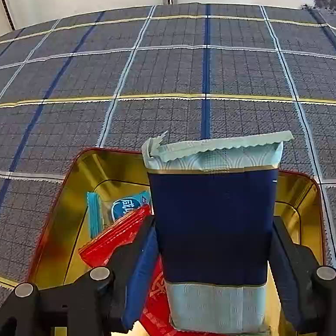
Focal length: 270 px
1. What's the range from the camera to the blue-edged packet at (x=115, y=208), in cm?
19.1
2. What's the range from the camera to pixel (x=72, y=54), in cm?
38.0
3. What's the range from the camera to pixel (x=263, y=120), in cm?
25.9
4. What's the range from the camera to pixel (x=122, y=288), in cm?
7.4
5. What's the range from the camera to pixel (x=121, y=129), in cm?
27.3
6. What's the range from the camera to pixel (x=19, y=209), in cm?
23.2
